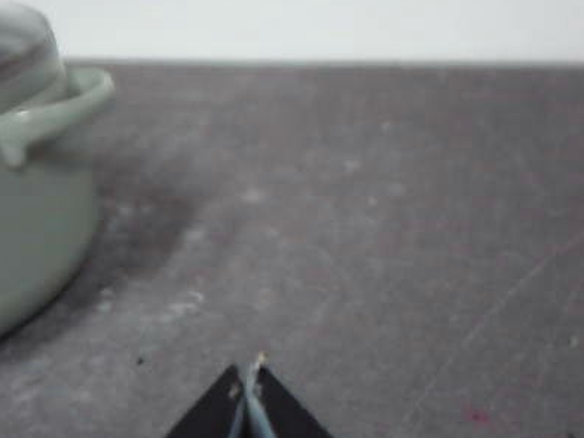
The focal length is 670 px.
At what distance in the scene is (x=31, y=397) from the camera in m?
0.306

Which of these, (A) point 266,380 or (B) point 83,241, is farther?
(B) point 83,241

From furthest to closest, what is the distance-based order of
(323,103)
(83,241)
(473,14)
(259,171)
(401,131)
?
1. (473,14)
2. (323,103)
3. (401,131)
4. (259,171)
5. (83,241)

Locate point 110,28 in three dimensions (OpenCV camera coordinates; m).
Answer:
(-0.219, -0.229, 0.810)

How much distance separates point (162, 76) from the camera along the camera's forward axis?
760 millimetres

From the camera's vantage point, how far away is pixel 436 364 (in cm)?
32.0

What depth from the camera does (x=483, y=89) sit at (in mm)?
667

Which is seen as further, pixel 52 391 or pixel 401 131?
pixel 401 131

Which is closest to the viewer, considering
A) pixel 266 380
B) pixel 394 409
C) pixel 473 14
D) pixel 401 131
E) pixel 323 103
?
pixel 266 380

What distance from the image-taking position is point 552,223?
43.3 centimetres

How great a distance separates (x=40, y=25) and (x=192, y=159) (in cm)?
20.0

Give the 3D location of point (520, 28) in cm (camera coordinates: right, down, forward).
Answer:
(23.7, -19.7, 73.1)

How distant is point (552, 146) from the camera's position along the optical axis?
539 mm

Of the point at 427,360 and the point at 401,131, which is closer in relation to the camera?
the point at 427,360

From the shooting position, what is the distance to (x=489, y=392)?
30.3 centimetres

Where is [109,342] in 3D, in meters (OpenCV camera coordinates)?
(-0.095, 0.064, 0.341)

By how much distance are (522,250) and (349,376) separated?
0.152 meters

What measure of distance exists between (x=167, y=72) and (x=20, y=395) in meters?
0.529

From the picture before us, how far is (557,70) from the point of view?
0.710 m

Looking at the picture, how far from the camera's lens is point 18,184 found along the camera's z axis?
1.011ft

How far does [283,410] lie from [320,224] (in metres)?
0.339

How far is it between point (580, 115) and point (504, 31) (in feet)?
0.589

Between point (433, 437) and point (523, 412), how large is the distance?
0.141ft
